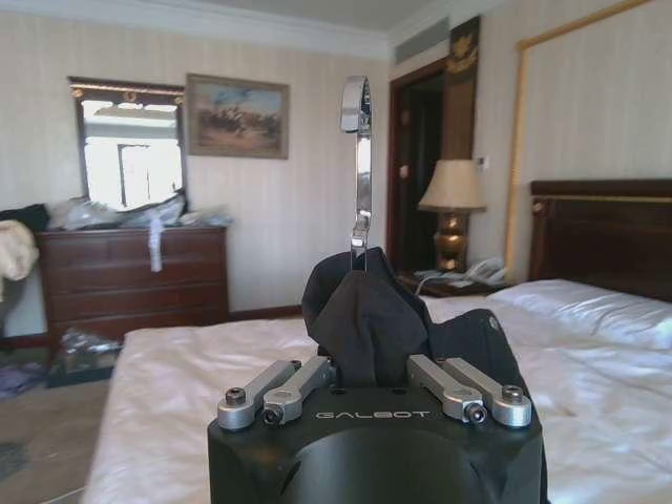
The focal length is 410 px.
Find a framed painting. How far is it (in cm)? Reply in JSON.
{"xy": [238, 118], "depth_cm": 335.8}
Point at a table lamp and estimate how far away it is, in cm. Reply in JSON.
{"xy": [452, 196], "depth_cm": 258.2}
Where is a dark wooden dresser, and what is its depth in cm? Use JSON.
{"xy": [101, 286], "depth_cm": 271.6}
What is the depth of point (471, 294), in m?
2.269
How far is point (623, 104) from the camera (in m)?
1.920
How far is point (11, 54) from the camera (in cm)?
274.2
